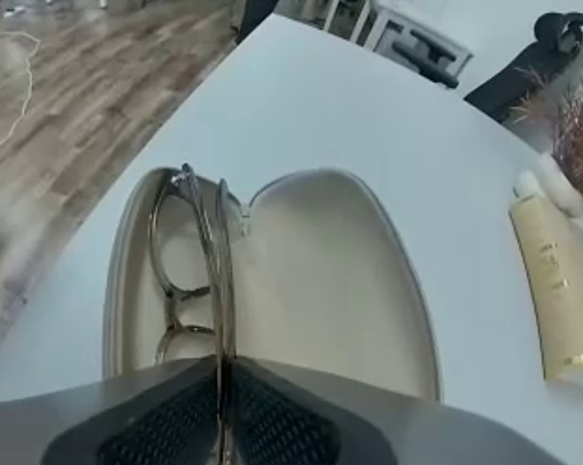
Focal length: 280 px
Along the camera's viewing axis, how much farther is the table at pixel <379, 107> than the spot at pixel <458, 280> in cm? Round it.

Estimated 13 centimetres.

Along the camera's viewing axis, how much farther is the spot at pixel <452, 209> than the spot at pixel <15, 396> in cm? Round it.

Estimated 22 centimetres.

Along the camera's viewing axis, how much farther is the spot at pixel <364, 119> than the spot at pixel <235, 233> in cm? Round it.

Estimated 17 centimetres.

